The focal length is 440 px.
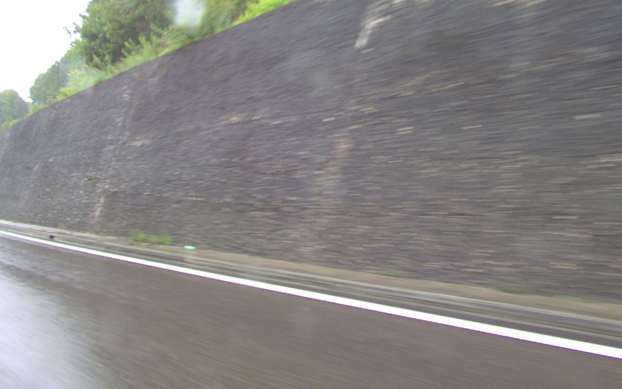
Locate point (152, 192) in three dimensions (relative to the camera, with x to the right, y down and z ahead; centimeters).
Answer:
(-472, -5, 1281)

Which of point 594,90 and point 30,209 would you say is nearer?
point 594,90

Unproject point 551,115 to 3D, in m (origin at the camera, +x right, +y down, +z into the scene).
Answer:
(3.41, -1.09, 6.39)

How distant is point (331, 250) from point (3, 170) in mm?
28017

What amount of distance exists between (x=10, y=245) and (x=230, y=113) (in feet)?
26.2

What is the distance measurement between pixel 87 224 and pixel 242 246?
8.50m

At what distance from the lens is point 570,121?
6267mm

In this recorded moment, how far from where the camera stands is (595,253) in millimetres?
5690

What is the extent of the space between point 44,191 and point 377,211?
1771 centimetres

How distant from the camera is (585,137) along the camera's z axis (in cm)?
609

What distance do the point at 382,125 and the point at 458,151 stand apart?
1574 mm

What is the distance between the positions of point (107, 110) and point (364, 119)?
12.5m

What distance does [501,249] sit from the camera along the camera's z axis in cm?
632

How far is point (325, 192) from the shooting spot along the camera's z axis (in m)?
8.54

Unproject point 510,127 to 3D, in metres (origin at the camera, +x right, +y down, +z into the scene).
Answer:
(3.00, -0.98, 6.73)

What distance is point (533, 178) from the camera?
20.8 feet

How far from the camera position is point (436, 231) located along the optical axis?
6.99 m

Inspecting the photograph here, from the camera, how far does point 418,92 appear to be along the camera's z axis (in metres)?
7.80

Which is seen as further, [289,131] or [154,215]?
[154,215]

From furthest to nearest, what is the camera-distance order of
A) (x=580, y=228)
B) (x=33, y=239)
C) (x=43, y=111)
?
(x=43, y=111) > (x=33, y=239) > (x=580, y=228)

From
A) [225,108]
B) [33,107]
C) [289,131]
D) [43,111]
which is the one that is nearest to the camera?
[289,131]

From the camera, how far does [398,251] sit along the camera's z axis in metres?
7.32

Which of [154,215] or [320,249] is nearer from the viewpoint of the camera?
[320,249]
